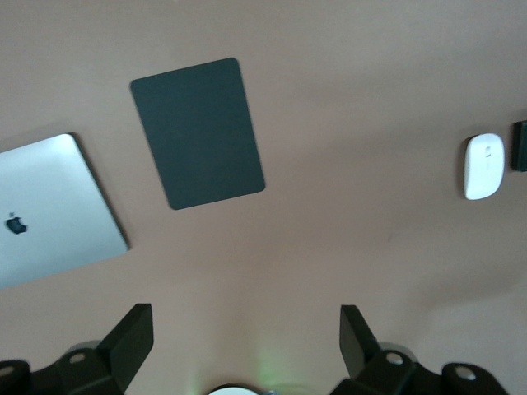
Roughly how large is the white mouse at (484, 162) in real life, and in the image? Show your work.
True size ≈ 10.8 cm
Edges: (484, 134), (484, 197)
Apparent size = 197 − 134 = 63 px
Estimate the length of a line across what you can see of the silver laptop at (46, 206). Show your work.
True size ≈ 21.7 cm
Edges: (29, 144), (64, 269)
Apparent size = √((64 − 29)² + (269 − 144)²) = 130 px
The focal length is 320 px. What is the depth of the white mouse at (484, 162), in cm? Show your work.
Depth = focal length × true size / apparent size = 320 × 10.8 / 63 = 54.9 cm
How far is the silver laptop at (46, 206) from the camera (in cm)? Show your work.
Depth = focal length × true size / apparent size = 320 × 21.7 / 130 = 53.4 cm
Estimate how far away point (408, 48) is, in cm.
47.1
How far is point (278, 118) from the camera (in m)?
0.494
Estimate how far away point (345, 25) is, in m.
0.455
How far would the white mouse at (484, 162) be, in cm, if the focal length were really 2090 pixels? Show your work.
Depth = focal length × true size / apparent size = 2090 × 10.8 / 63 = 358.3 cm
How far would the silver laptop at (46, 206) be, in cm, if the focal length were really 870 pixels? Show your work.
Depth = focal length × true size / apparent size = 870 × 21.7 / 130 = 145.2 cm
